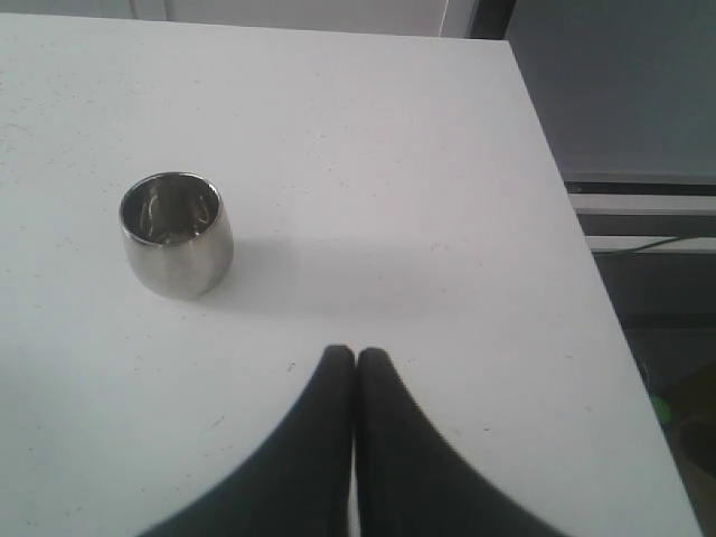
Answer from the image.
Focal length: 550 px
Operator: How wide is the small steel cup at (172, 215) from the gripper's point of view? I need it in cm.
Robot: about 7.0 cm
